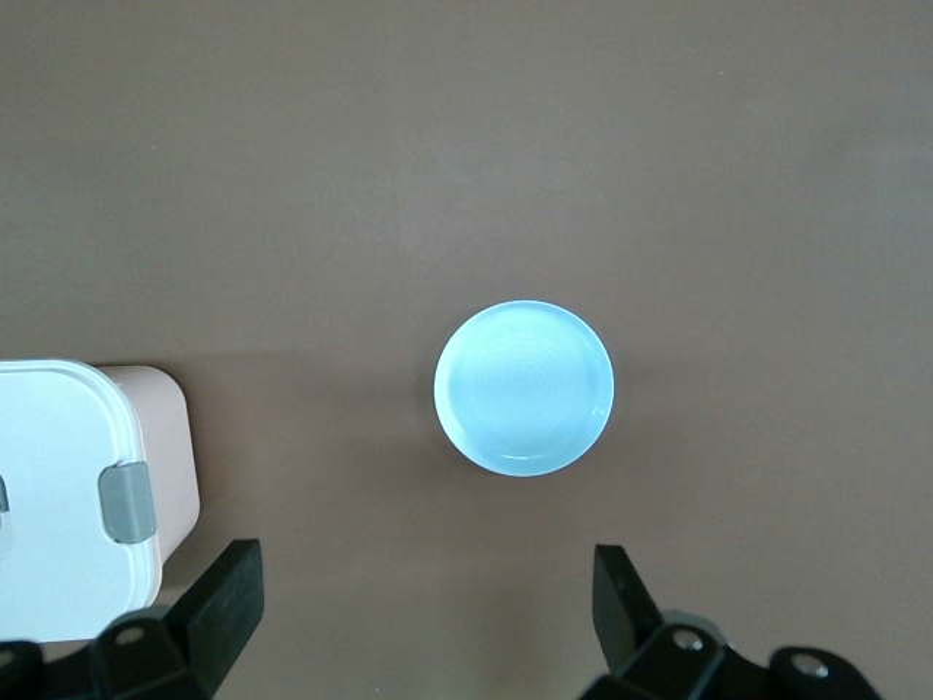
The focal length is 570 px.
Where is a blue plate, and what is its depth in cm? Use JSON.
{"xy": [522, 379], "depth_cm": 59.1}
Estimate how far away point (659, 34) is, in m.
0.547
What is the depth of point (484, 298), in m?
0.583
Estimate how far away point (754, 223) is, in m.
0.573
